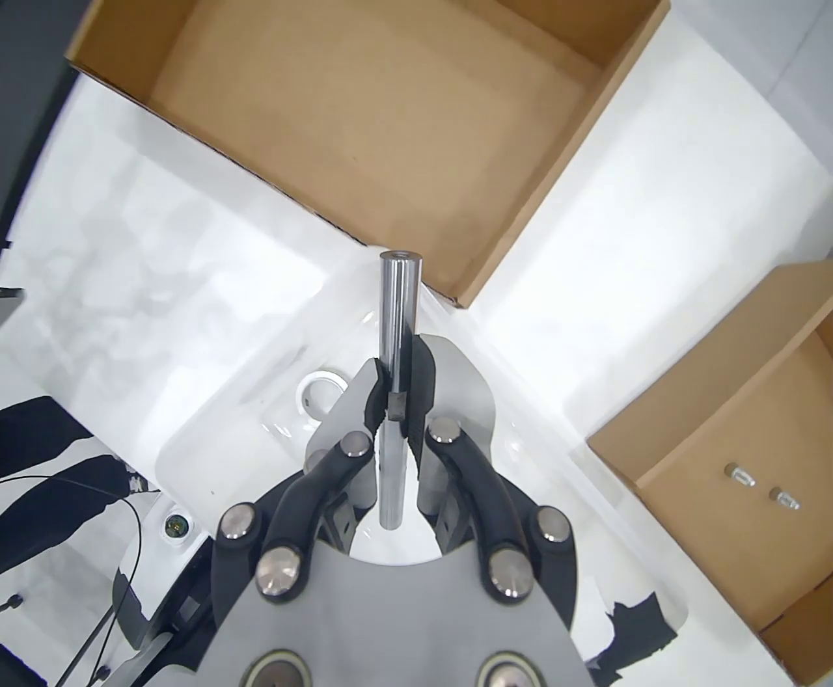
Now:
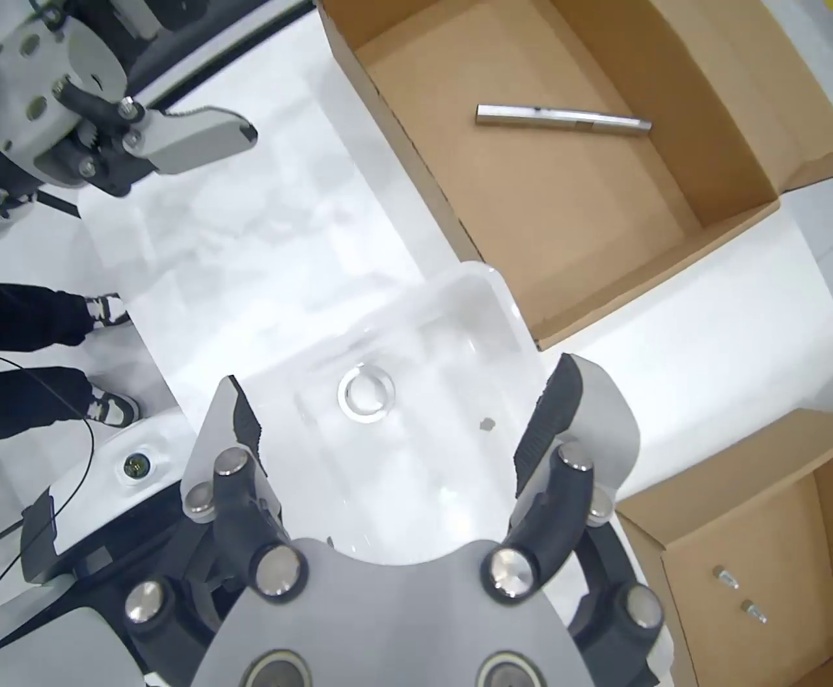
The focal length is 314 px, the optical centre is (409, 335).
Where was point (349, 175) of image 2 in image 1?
[205, 209]
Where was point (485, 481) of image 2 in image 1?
hidden
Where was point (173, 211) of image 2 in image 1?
[69, 312]
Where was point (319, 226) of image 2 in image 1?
[198, 272]
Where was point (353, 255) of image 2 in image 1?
[242, 288]
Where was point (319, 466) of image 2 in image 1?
hidden
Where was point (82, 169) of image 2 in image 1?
out of view
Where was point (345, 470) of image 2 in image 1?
hidden
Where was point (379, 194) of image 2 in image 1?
[240, 216]
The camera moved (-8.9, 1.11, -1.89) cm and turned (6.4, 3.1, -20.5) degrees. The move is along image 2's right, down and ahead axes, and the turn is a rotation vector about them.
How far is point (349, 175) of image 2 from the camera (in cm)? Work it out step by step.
Match in image 1: (205, 209)
Lens distortion: small
With the camera's turn undone = (205, 209) rotated by (-6.4, -3.1, 20.5) degrees = (242, 180)
Parallax in x = 242 - 349 = -107 px
Pixels from centre = 242 - 409 = -167 px
Depth = (focal length * move right - pixels from centre * move ahead) / parallax = (314 * (-8.9) - (-167) * (-1.89)) / (-107) = (-2794.6 - 315.63) / (-107) = -3110.23 / (-107) = 29.1 cm
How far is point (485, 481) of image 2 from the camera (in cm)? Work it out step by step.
Match in image 1: hidden, so can't triangulate
Depth ~ 28.3 cm
